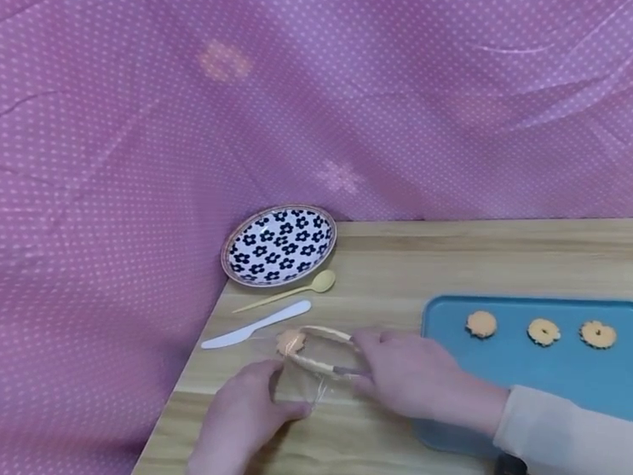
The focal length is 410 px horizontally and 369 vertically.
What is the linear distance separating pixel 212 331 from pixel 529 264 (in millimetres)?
506

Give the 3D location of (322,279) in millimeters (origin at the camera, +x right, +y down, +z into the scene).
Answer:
(14, 77, 690)

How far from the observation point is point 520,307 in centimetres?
53.9

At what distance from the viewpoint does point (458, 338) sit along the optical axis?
54.5 centimetres

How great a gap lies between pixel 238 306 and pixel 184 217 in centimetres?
18.1

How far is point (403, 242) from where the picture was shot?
2.300 feet

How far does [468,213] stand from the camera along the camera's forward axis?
26.91 inches

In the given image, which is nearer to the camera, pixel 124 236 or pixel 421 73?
pixel 421 73

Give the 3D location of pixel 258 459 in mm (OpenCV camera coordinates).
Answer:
(-66, 298, 536)

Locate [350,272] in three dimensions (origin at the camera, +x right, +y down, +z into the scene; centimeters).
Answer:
(5.8, 6.3, 68.3)

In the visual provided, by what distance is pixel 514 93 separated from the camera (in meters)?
0.460

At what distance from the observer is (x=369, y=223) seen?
2.517ft

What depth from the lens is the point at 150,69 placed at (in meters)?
0.565

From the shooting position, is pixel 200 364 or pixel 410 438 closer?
pixel 410 438

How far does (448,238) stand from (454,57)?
33.7 cm

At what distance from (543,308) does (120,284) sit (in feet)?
1.790

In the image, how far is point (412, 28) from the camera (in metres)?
0.439

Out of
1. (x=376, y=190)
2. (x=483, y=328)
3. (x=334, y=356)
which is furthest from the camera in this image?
(x=376, y=190)

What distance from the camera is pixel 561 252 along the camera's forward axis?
0.581 metres

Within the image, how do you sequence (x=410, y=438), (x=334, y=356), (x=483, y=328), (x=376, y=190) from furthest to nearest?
(x=376, y=190), (x=334, y=356), (x=483, y=328), (x=410, y=438)

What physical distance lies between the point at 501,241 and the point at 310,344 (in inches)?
13.83

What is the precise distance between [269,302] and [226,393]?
222 millimetres
